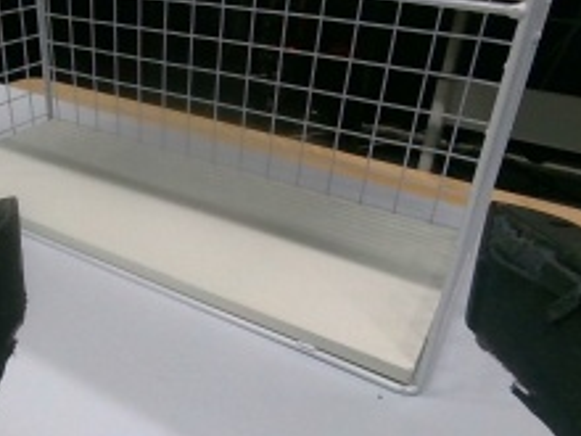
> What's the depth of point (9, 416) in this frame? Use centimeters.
25.7 cm.
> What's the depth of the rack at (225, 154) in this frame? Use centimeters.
53.0 cm.
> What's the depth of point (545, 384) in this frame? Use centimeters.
8.5 cm.
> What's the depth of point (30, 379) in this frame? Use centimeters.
27.7 cm.
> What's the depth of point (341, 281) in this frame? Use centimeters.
36.5 cm.
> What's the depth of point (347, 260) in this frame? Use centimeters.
38.5 cm.
